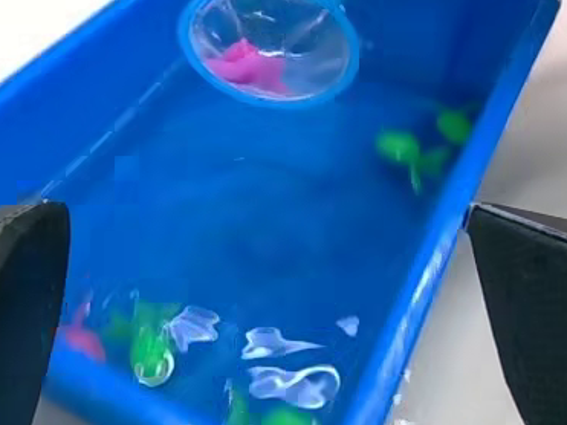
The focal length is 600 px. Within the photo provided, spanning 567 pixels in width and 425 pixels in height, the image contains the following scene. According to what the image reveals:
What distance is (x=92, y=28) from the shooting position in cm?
28.1

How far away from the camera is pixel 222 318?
25.0cm

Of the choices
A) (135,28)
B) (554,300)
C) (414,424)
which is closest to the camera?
(554,300)

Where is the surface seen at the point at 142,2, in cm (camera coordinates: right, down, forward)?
(-7.1, -10.5, 30.2)

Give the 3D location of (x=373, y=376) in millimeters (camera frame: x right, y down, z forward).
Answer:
(24, 45, 164)

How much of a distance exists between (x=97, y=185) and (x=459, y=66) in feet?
0.683

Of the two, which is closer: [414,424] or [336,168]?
[414,424]

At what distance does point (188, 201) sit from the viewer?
30.1cm

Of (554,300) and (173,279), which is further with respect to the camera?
(173,279)

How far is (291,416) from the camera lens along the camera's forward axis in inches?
8.60

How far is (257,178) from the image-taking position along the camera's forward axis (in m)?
0.316

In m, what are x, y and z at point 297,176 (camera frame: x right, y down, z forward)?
(0.006, -0.019, 0.318)

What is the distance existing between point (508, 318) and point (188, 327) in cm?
17.4

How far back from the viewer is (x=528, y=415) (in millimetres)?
84

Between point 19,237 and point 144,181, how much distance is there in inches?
9.65

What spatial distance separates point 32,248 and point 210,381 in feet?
0.545

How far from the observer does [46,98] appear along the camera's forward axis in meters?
0.266

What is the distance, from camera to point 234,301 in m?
0.258

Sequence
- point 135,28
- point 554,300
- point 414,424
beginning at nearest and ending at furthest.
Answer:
point 554,300, point 414,424, point 135,28

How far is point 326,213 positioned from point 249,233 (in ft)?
0.132

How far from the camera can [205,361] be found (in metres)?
0.235
